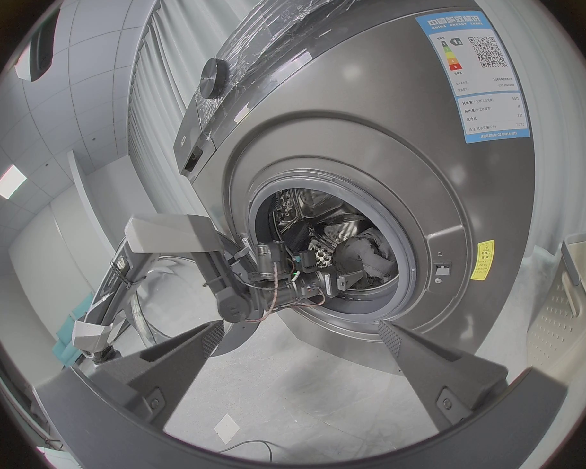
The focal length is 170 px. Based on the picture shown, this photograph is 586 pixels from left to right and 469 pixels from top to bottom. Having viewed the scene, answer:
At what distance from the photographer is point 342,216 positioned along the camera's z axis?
54.4 centimetres

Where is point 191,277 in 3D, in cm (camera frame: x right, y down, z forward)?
(-24.5, 10.3, 35.8)

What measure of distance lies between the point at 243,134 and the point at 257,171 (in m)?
0.060

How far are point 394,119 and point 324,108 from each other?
0.214ft

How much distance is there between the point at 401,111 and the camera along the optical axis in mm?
101

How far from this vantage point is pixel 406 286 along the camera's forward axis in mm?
193

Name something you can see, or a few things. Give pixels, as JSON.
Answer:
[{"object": "basket", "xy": [567, 300]}]

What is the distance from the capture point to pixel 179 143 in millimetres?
322

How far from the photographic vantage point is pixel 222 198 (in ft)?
1.114

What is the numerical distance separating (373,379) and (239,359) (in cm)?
61.0

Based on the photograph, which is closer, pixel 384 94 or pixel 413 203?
pixel 384 94

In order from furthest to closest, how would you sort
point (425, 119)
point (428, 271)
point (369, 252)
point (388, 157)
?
point (369, 252) → point (428, 271) → point (388, 157) → point (425, 119)

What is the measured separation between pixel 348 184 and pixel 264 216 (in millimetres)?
206

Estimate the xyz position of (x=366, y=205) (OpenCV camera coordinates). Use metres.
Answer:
(0.079, -0.032, 0.170)

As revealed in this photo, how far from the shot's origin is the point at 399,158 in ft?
0.419

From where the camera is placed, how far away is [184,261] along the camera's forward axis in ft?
1.148

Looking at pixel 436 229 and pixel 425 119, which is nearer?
pixel 425 119

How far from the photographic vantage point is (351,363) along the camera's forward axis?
469 millimetres
